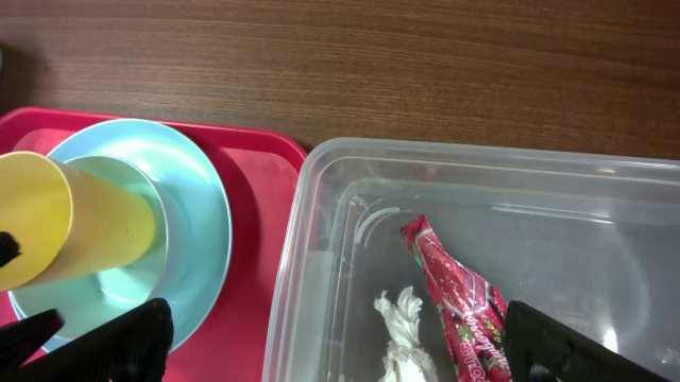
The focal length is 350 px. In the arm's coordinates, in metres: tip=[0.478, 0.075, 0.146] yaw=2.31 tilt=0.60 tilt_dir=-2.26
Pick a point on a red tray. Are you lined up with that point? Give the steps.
Red tray: at (256, 157)
Where the gripper would land if it went straight down: (359, 275)
Offset right in the image ≈ -0.078 m
Offset up in the image ≈ 0.088 m
Image right, in the arm's axes = (cos(yaw), sin(yaw)) = (cos(2.31), sin(2.31)) = (-0.674, 0.739)
Image up, in the arm's axes = (-sin(yaw), cos(yaw)) = (-0.739, -0.674)
Move = offset right · image right + offset up · image up = -0.078 · (-0.674, 0.739) + 0.088 · (-0.739, -0.674) = (-0.012, -0.117) m
Goal = tip + move = (0.478, 0.075) + (-0.012, -0.117) = (0.466, -0.042) m
Distance to move = √((-0.012)² + (-0.117)²) = 0.118 m
Lined up (within 0.02 m)? 0.118 ≥ 0.02, so no
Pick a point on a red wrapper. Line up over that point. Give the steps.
Red wrapper: at (471, 302)
Where the gripper would land if it went straight down: (359, 275)
Offset right in the image ≈ 0.070 m
Offset up in the image ≈ -0.015 m
Image right, in the arm's axes = (cos(yaw), sin(yaw)) = (cos(2.31), sin(2.31)) = (-0.674, 0.739)
Image up, in the arm's axes = (-sin(yaw), cos(yaw)) = (-0.739, -0.674)
Move = offset right · image right + offset up · image up = 0.070 · (-0.674, 0.739) + (-0.015) · (-0.739, -0.674) = (-0.036, 0.062) m
Goal = tip + move = (0.478, 0.075) + (-0.036, 0.062) = (0.442, 0.137) m
Distance to move = √((-0.036)² + 0.062²) = 0.072 m
Lined up to begin with (within 0.02 m)? 0.072 ≥ 0.02, so no
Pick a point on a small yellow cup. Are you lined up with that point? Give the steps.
Small yellow cup: at (79, 222)
Where the gripper would land if it went straight down: (359, 275)
Offset right in the image ≈ -0.144 m
Offset up in the image ≈ 0.032 m
Image right, in the arm's axes = (cos(yaw), sin(yaw)) = (cos(2.31), sin(2.31)) = (-0.674, 0.739)
Image up, in the arm's axes = (-sin(yaw), cos(yaw)) = (-0.739, -0.674)
Move = offset right · image right + offset up · image up = -0.144 · (-0.674, 0.739) + 0.032 · (-0.739, -0.674) = (0.073, -0.128) m
Goal = tip + move = (0.478, 0.075) + (0.073, -0.128) = (0.551, -0.053) m
Distance to move = √(0.073² + (-0.128)²) = 0.147 m
Lined up (within 0.02 m)? 0.147 ≥ 0.02, so no
